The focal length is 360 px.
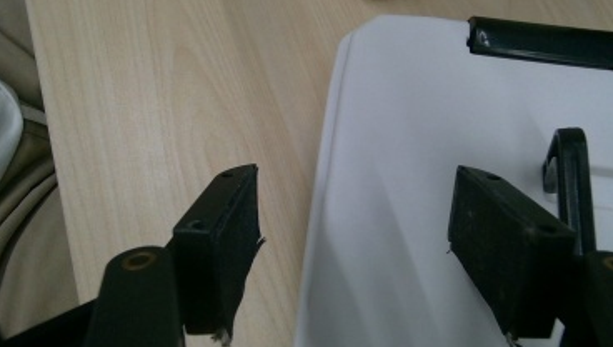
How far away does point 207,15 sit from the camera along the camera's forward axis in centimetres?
19.0

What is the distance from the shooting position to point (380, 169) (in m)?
0.140

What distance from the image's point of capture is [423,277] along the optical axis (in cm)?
13.0

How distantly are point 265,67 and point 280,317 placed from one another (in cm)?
11.8

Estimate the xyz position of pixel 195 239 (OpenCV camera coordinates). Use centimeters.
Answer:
(-2.1, 1.2, 6.9)

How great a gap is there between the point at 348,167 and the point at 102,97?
0.129 m

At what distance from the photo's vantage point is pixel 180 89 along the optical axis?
0.593ft

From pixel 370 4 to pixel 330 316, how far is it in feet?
0.510

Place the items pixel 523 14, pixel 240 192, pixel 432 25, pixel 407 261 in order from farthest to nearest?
pixel 523 14
pixel 432 25
pixel 407 261
pixel 240 192

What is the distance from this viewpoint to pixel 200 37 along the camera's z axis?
0.187m

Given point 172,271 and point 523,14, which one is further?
point 523,14

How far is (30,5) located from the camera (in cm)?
19.5

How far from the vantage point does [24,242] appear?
24.9cm

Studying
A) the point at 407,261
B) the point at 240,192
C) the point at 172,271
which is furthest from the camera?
the point at 407,261

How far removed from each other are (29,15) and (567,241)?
0.829 ft

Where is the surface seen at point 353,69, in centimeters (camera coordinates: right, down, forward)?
(2.0, -4.4, 15.0)

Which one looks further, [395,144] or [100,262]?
[100,262]

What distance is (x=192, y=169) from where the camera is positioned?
0.171 metres

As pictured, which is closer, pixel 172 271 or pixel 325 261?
pixel 172 271

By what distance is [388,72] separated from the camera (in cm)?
15.0

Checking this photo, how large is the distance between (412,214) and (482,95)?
59 mm

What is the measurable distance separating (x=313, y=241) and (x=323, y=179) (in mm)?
26

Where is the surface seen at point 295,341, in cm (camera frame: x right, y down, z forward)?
(-0.4, 6.4, 14.0)
